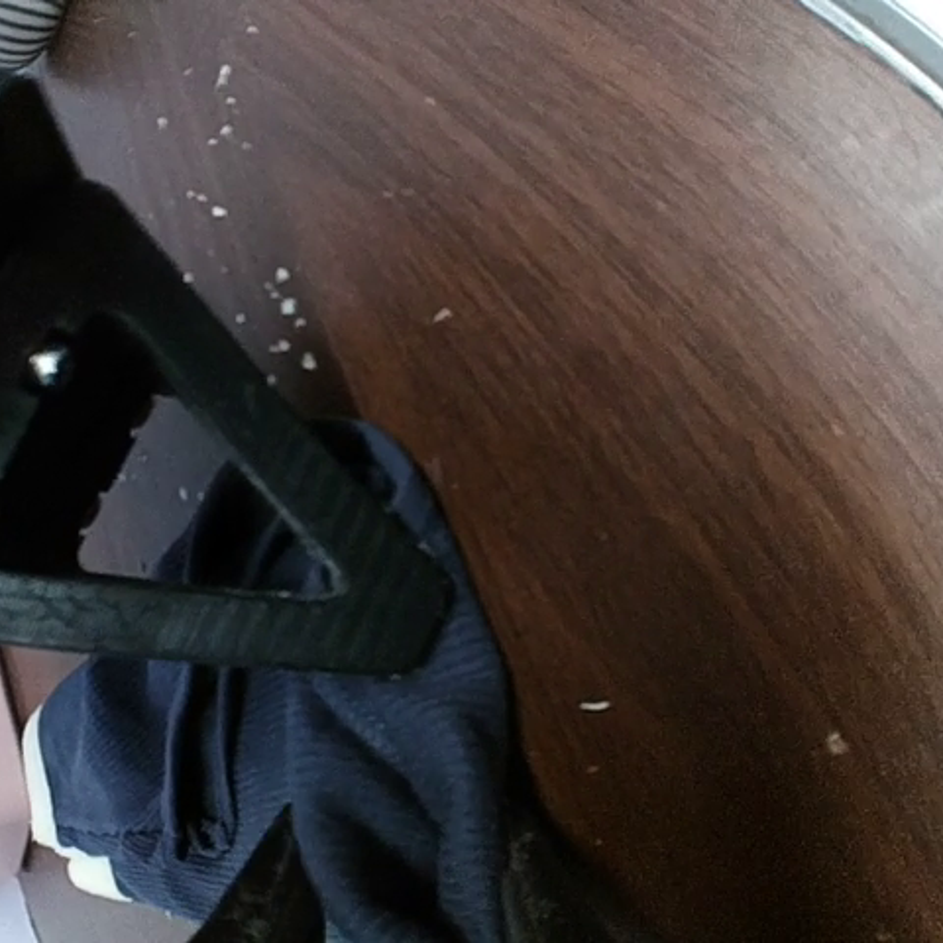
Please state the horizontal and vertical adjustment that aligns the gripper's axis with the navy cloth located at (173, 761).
0.056 metres to the left / 0.036 metres down.
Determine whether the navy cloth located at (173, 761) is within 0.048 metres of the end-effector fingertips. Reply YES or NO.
NO.
